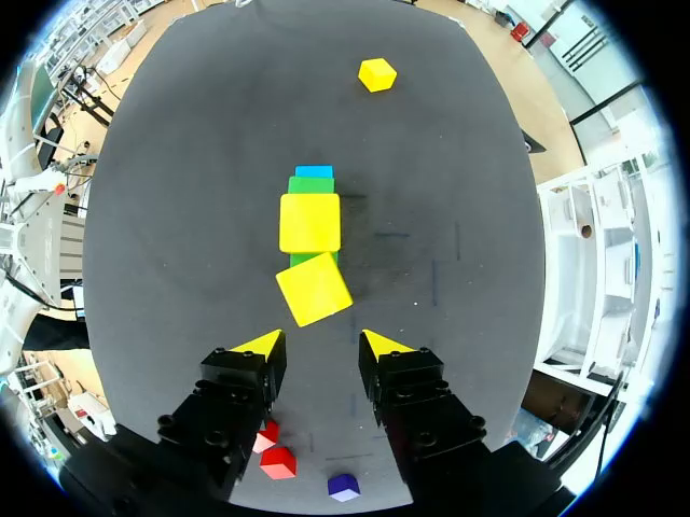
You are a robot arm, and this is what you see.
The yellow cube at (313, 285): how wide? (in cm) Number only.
3
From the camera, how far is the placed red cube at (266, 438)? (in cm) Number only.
16
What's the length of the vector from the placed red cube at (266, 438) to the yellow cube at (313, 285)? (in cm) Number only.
18
